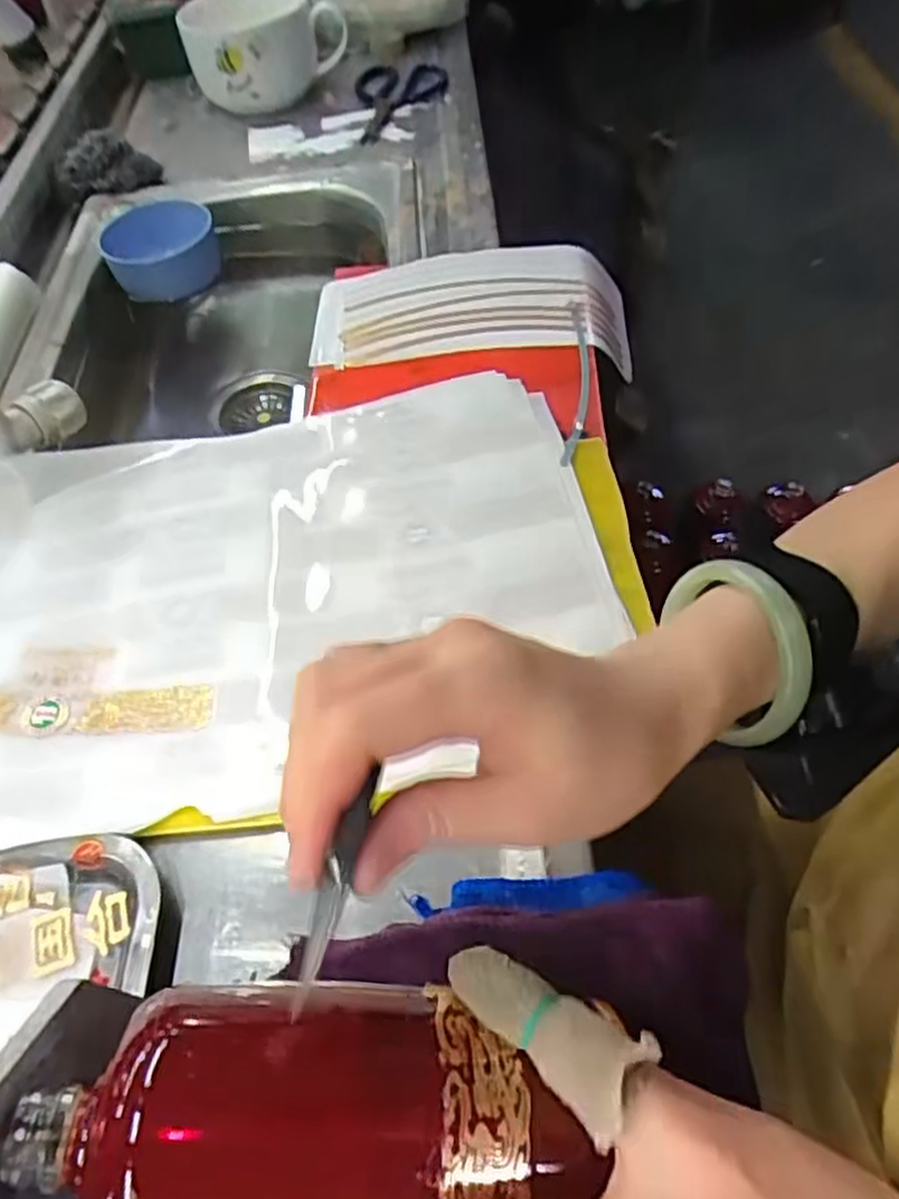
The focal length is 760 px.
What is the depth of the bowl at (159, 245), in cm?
73.8
